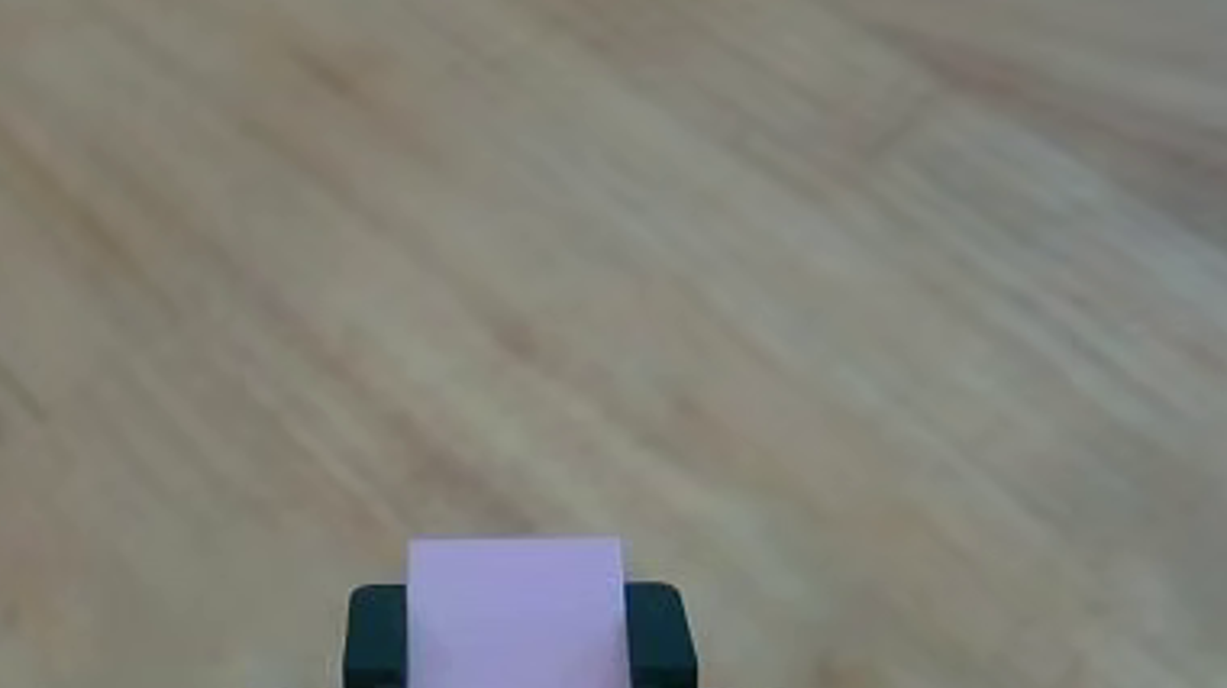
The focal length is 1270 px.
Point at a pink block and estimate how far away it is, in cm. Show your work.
Position in the image: (521, 660)
Endpoints: (408, 670), (628, 670)
Size in the image = 628 - 408 = 220 px
Physical size ≈ 2.9 cm
Distance from the camera = focal length × physical size / size in the image = 1270 × 2.9 / 220 = 16.7 cm
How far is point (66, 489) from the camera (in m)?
0.230
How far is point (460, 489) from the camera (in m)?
0.223
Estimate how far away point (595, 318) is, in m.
0.240
